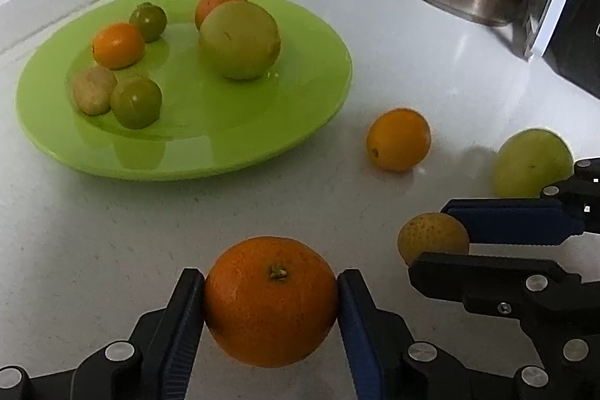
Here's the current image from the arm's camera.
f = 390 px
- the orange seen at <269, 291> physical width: 0.038 m
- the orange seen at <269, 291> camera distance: 0.102 m
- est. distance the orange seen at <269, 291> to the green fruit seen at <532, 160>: 0.152 m
